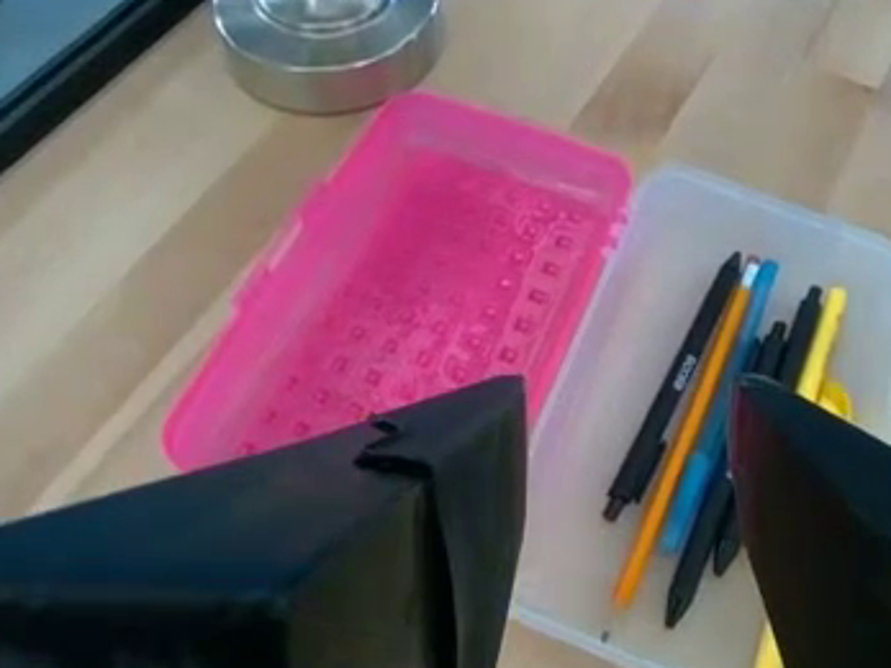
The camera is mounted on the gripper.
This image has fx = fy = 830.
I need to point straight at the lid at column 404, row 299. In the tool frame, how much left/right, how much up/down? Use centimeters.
Left by 7 cm / down by 9 cm.
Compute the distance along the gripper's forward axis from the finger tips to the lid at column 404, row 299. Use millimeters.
272 mm.
